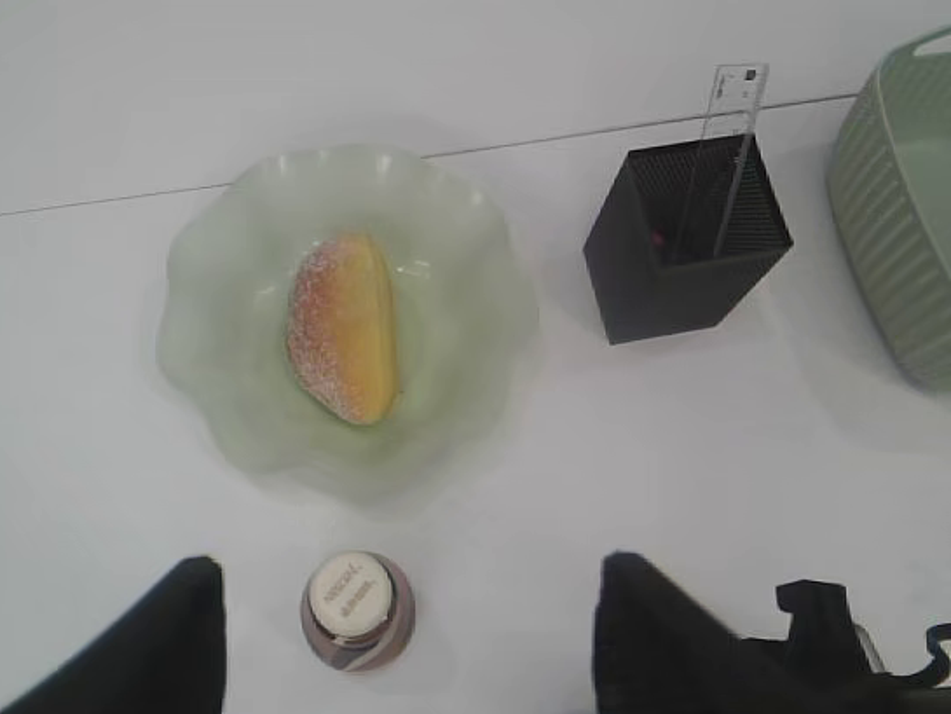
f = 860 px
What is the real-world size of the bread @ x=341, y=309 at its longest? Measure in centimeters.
10.7 centimeters.
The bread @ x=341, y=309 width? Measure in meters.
0.063 meters.
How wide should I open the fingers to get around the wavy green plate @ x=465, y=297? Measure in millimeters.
214 millimeters.
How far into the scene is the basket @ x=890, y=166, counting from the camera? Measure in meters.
0.495 meters.
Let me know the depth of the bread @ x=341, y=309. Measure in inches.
19.1 inches.
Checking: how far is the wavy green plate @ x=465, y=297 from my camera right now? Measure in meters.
0.538 meters.
